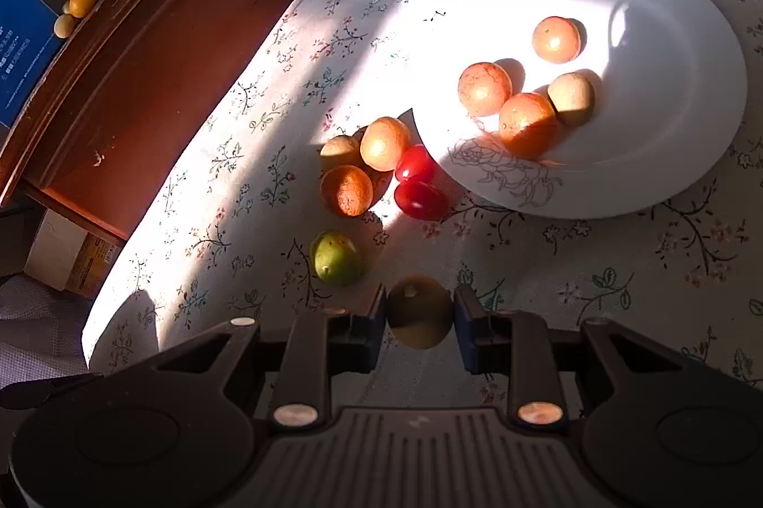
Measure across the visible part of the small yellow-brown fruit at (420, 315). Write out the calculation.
Real size ≈ 2.6 cm
Endpoints: (420, 274), (420, 349)
Size in the image = 349 - 274 = 75 px
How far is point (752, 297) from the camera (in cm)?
13.9
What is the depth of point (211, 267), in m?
0.286
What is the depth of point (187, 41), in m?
0.348
